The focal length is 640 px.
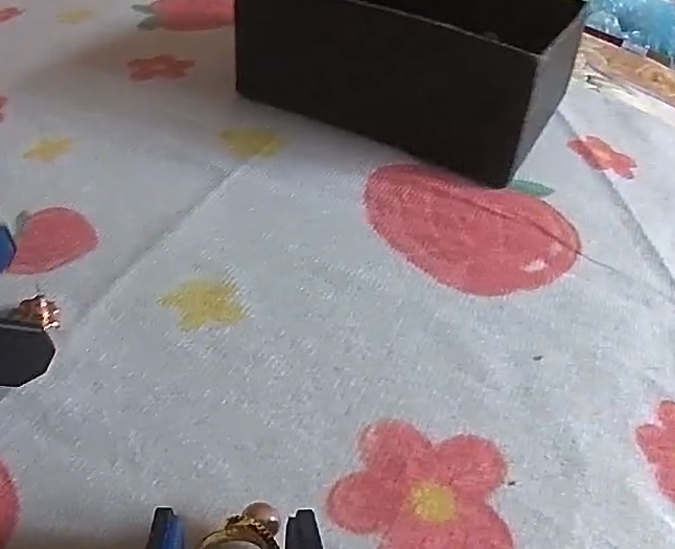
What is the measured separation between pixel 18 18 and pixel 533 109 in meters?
0.33

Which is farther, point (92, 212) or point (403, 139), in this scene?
point (403, 139)

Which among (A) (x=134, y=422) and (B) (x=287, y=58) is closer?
(A) (x=134, y=422)

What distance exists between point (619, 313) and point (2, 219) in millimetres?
208

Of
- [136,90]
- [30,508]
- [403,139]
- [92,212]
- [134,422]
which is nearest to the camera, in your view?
[30,508]

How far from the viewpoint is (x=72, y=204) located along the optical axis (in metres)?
0.21

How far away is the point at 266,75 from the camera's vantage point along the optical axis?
0.27 meters

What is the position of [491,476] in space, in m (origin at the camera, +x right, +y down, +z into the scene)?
(0.038, 0.046, 0.145)

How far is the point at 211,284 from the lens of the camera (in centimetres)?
18.4

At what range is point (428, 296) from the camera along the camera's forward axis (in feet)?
0.62

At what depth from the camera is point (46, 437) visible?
0.14 meters

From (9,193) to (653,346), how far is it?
225 millimetres

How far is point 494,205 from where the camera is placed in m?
0.23

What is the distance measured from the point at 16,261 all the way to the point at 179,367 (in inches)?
2.78

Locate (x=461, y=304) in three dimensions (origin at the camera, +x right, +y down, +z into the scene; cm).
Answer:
(3.7, 0.8, 18.9)

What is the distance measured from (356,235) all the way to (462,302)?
1.63 inches

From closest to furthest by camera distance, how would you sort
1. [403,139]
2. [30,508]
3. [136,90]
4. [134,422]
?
[30,508]
[134,422]
[403,139]
[136,90]

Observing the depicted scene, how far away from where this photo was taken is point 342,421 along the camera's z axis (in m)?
0.15

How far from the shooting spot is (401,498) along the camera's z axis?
0.452 ft

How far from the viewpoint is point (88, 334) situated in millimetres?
164

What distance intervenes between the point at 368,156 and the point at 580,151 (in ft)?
0.35

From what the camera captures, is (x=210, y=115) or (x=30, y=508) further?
(x=210, y=115)

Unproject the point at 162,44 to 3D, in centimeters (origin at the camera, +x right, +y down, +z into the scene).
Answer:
(-9.0, -12.8, 32.7)
